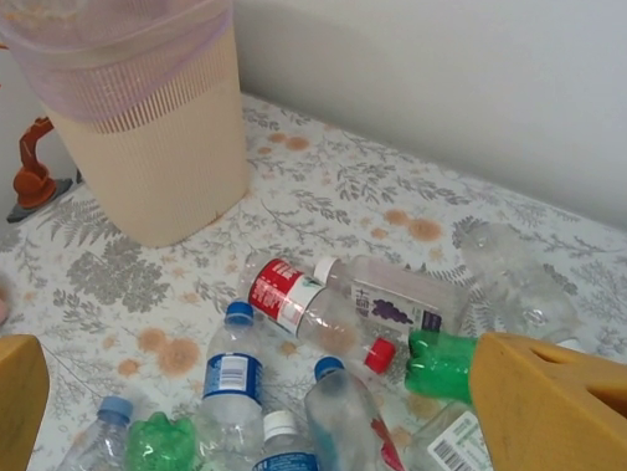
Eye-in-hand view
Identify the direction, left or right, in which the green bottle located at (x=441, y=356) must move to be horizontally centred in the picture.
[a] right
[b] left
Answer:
b
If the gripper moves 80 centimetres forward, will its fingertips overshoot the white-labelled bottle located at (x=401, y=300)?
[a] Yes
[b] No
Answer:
a
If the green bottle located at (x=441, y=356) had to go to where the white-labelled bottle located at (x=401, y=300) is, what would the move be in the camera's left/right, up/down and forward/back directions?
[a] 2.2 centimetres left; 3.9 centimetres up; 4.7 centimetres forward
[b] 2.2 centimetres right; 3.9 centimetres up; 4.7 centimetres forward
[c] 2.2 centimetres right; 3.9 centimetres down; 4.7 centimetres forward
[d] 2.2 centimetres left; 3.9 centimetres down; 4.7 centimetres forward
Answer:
a
